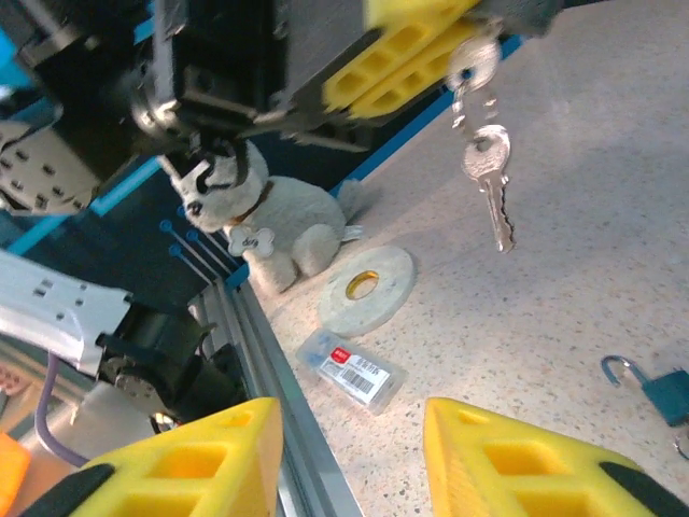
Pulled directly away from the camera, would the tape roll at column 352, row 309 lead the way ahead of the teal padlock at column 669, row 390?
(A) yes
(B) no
(A)
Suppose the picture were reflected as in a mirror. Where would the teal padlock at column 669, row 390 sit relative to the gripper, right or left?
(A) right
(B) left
(B)
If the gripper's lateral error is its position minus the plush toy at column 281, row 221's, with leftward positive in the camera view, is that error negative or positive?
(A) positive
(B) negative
(B)
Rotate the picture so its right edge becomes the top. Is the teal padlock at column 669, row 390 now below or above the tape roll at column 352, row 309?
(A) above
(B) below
(A)
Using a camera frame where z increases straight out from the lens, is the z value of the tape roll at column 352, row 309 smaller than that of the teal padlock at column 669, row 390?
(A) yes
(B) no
(B)
